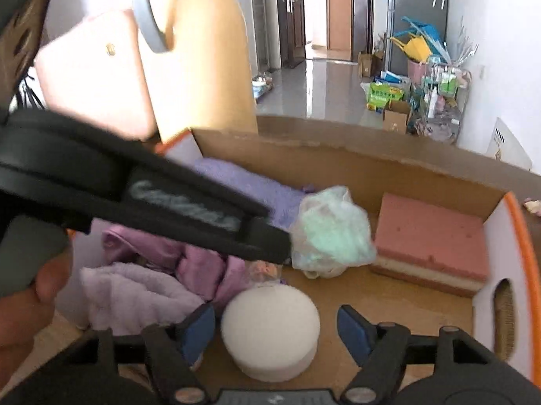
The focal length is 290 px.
Grasp planning: width of the white round sponge in cm? Roughly is fine. Answer in JSON. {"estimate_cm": 6}
Give me the range from the camera to the pink suitcase. Measure in cm. Roughly is fine. Answer in JSON. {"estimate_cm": 35}
Please report the distance between the lens and the white round sponge. Measure in cm. Roughly is fine. Answer in JSON. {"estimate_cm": 17}
